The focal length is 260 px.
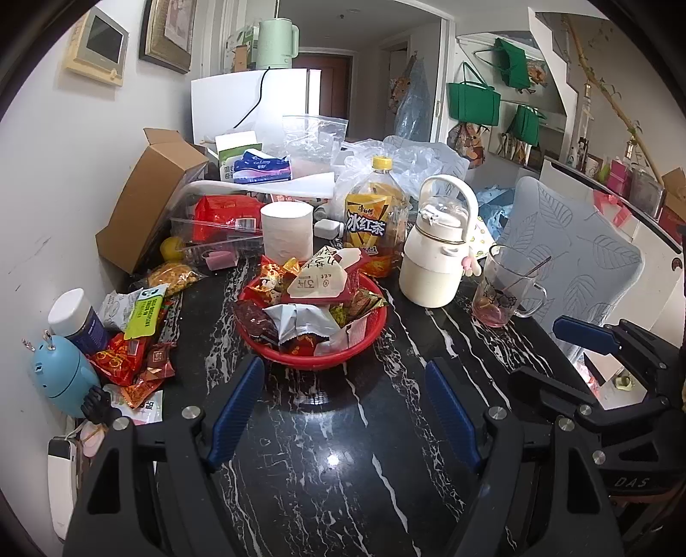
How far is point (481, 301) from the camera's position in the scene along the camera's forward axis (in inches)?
14.23

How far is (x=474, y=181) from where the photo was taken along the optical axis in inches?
77.26

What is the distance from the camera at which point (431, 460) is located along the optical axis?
21.5 cm

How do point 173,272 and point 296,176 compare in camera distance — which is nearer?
point 173,272

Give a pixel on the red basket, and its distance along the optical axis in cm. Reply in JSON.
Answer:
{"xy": [313, 360], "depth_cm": 24.4}

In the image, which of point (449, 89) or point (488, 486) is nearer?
point (488, 486)

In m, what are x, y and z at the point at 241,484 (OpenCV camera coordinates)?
(-0.095, 0.184, 0.186)

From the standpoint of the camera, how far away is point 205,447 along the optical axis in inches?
2.41

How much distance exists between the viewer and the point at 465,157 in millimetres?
1697

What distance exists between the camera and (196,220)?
402 millimetres

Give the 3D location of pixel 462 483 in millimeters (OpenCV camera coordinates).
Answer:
(121, 193, 191)

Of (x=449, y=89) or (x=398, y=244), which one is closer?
(x=398, y=244)

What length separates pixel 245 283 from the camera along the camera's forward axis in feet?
1.389

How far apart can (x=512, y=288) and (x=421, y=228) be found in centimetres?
15.5

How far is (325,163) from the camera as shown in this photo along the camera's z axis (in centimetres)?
65.6

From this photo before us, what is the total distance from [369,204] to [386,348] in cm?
20.8

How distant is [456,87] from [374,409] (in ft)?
6.739
